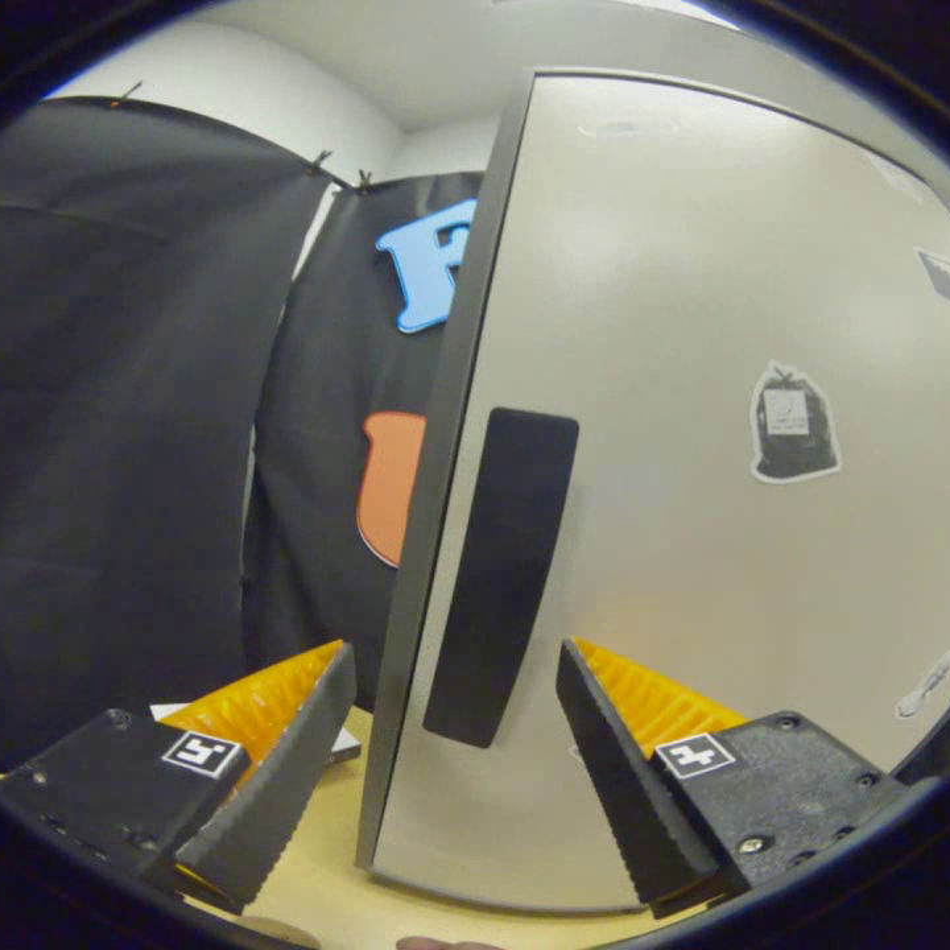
What distance is there between the handle at pixel (502, 574) and the cabinet door at pixel (726, 528)? Tell me briefly.
Answer: Looks like 84 millimeters.
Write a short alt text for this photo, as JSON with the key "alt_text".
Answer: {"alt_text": "Fisheye view of two gripper fingers in front of a pale door, with black curtains and colourful letter shapes behind it"}
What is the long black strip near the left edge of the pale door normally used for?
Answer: Pulling the door open
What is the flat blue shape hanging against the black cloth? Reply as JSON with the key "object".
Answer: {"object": "decorative letter"}
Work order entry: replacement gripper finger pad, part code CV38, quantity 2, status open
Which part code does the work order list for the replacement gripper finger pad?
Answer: The part code listed is CV38.
will need to grip the handle at pixel (502, 574), how wide is it
Tell me briefly.
Answer: Something like 27 millimeters.
